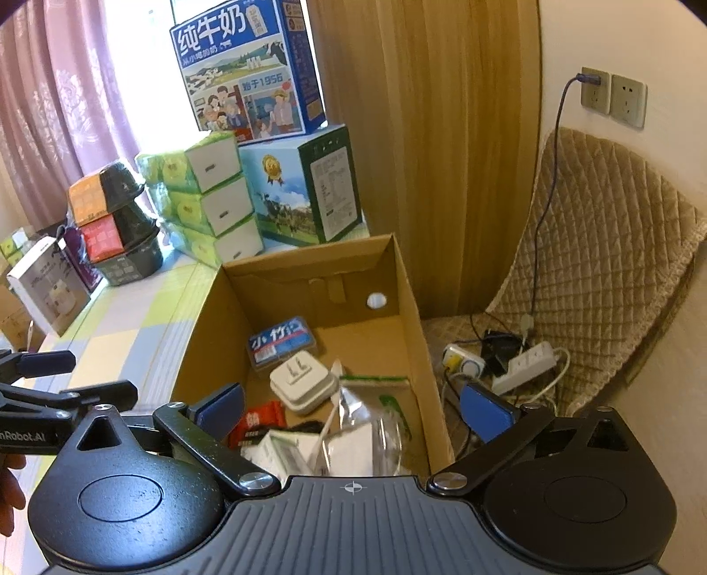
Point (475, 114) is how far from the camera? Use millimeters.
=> Maybe 601 mm.
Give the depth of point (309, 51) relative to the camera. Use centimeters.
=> 44.8 cm, roughly.
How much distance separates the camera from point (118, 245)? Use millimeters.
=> The camera is 560 mm from point (118, 245).
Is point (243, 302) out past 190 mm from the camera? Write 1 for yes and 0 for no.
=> 1
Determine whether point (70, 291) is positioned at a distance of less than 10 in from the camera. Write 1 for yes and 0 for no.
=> 0
